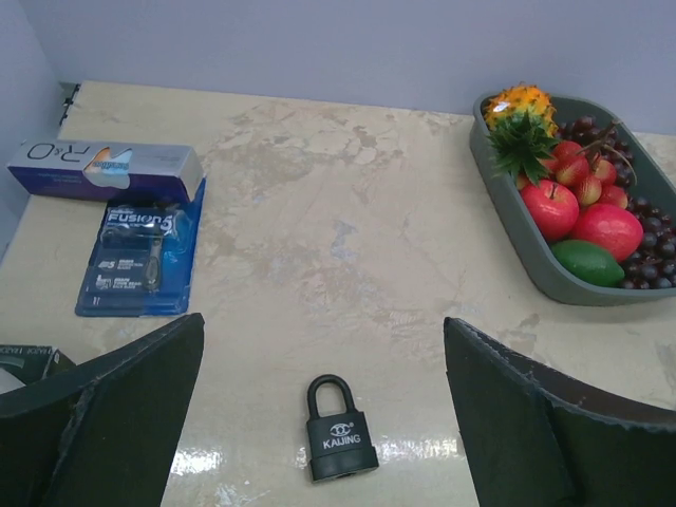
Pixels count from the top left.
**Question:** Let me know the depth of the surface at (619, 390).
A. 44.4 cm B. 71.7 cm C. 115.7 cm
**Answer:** A

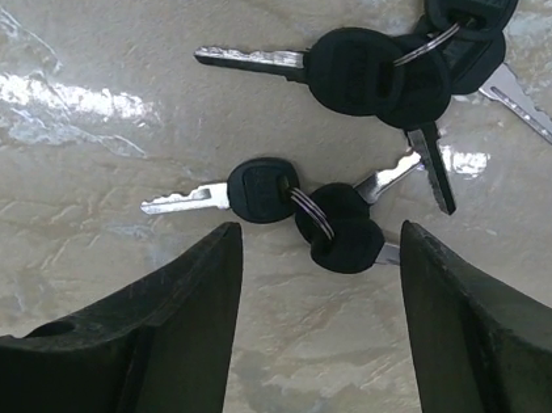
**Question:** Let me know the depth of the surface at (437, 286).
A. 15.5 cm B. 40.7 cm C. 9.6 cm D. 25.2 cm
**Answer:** C

